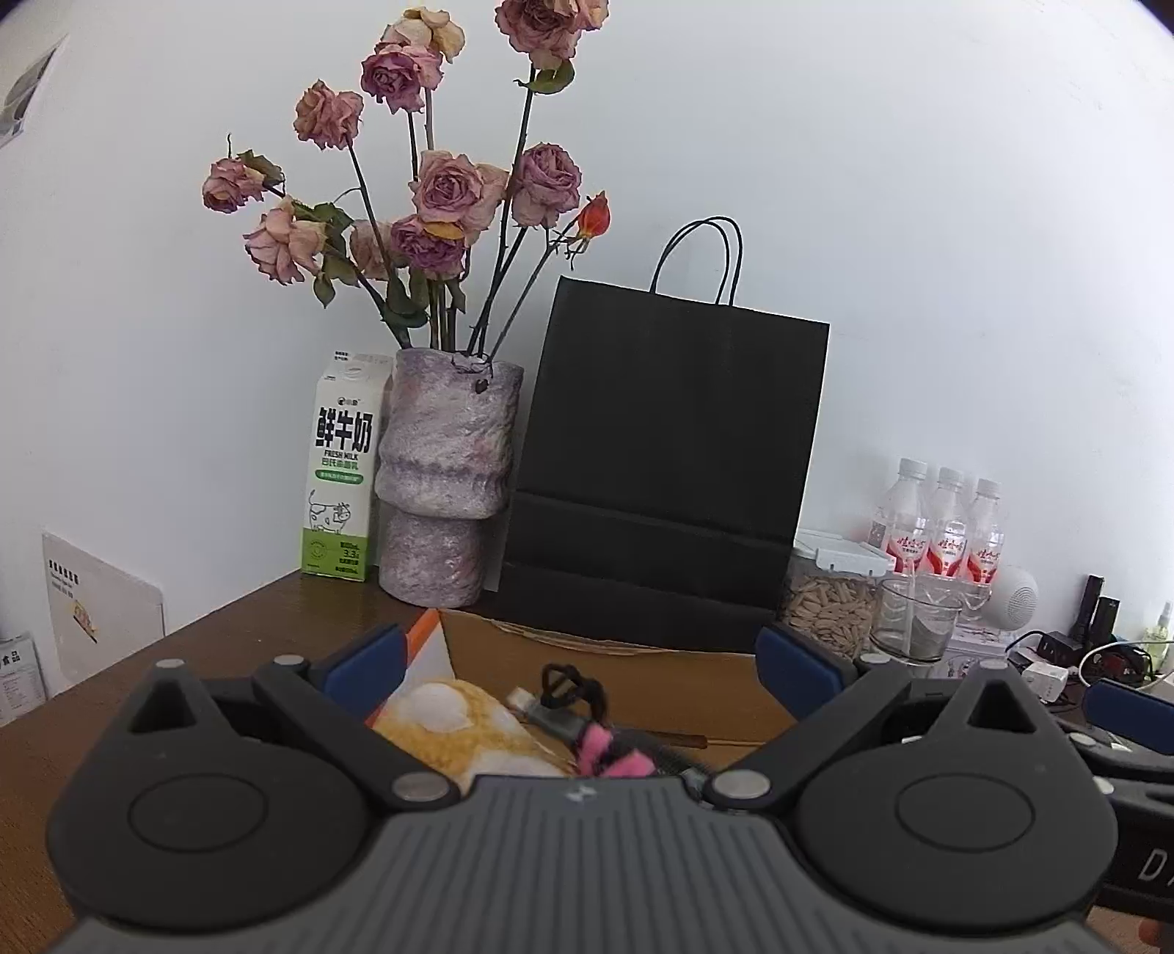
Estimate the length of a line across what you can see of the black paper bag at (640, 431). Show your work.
Real span ~ 24.6 cm
Edge pixels: (532, 408), (806, 467)
Span in the image = sqrt((806 - 532)**2 + (467 - 408)**2) = 280 px
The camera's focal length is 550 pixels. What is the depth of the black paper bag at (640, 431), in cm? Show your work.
Distance from the camera = focal length * real span / span in the image = 550 * 24.6 / 280 = 48.3 cm
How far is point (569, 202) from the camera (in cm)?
39.5
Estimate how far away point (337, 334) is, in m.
0.588
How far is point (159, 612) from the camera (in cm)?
66.4
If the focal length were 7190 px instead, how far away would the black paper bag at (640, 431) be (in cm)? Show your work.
Distance from the camera = focal length * real span / span in the image = 7190 * 24.6 / 280 = 631.7 cm
